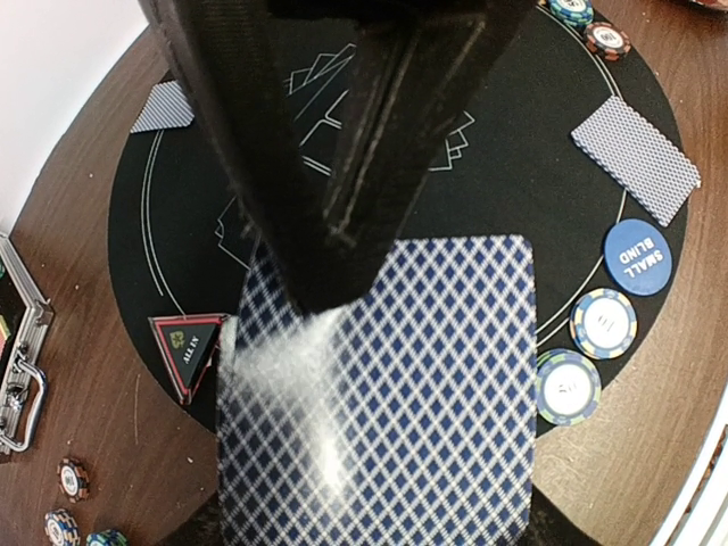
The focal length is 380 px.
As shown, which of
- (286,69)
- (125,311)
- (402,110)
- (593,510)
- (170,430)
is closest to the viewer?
(402,110)

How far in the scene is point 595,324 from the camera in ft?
0.621

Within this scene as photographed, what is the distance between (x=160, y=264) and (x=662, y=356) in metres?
0.352

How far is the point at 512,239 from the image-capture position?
7.8cm

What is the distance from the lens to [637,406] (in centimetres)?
18.0

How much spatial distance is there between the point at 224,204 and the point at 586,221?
0.810 ft

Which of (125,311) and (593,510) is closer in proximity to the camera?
(593,510)

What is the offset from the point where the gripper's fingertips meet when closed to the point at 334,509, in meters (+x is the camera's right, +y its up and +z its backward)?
(-0.008, 0.011, 0.029)

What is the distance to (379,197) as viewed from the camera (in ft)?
0.216

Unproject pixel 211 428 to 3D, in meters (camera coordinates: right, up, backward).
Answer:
(-0.108, -0.095, -0.226)

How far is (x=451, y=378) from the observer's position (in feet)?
0.229

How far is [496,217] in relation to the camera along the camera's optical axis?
0.221 meters

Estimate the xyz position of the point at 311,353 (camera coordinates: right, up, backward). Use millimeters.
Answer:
(-12, -13, -73)

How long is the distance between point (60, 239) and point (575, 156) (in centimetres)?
46.9

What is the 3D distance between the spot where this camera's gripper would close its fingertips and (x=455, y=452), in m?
0.038

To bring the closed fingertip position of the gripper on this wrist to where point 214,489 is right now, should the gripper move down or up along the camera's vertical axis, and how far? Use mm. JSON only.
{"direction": "down", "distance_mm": 85}

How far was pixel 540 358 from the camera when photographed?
19.4 cm

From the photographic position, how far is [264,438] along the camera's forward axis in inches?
2.69

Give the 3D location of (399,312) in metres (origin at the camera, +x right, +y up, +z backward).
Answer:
(0.005, -0.005, -0.075)

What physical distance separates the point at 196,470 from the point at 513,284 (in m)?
0.247

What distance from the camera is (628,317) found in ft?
0.608

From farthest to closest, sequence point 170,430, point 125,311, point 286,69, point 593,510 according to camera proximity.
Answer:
point 286,69, point 125,311, point 170,430, point 593,510

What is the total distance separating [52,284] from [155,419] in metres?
0.201

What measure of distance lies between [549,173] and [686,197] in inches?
4.12

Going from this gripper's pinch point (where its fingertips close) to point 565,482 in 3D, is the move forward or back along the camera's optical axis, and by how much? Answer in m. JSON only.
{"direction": "forward", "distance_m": 0.087}

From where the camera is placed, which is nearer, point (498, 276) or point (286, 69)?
point (498, 276)

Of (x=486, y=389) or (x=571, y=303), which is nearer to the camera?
(x=486, y=389)
